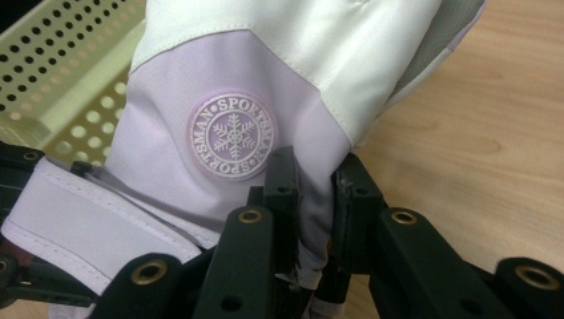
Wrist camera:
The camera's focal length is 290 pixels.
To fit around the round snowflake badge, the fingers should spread 2.7 cm.
